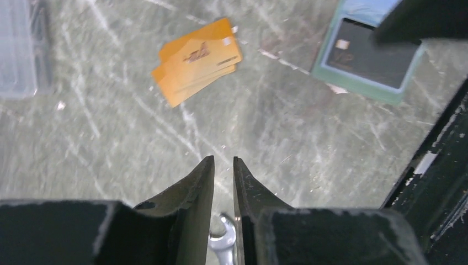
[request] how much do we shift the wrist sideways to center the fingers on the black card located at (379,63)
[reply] right by 16.9 cm
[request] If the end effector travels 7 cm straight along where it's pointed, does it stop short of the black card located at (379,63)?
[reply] yes
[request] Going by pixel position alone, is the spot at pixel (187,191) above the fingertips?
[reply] no
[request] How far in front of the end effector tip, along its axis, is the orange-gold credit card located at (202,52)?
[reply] 17.8 cm
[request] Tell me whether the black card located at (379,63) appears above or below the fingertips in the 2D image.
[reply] above
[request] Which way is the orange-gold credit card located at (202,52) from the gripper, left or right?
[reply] left
